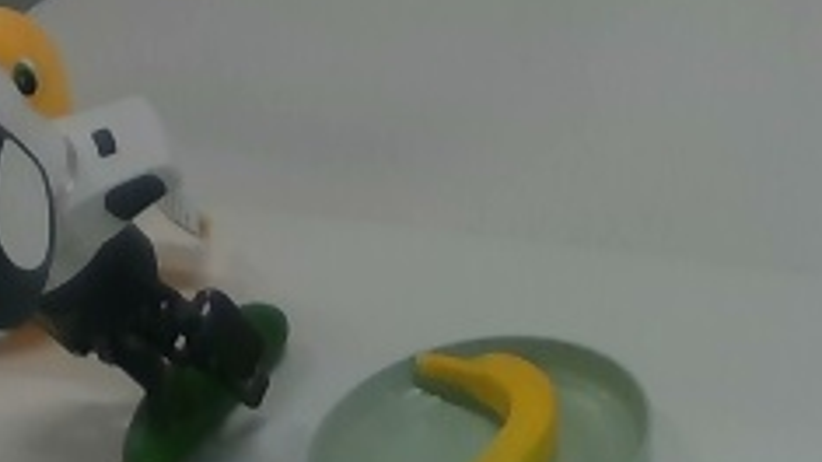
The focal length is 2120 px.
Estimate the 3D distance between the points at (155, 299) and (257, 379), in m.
0.094
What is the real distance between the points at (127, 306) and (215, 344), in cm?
5.4
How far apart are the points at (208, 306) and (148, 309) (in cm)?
3.5
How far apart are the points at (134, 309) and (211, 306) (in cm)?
4.3
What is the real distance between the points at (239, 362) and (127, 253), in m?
0.093
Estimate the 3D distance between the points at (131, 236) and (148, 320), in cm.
5.2
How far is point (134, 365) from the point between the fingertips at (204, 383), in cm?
4.4
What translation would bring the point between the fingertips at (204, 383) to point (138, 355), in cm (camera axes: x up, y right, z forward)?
1.7, -4.1, 0.3
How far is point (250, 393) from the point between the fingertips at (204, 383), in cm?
4.7
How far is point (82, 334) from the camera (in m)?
1.189
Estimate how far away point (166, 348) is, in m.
1.223
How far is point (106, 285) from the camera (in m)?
1.168
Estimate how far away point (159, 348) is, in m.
1.223
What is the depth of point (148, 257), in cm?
119.6
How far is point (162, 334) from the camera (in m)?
1.218
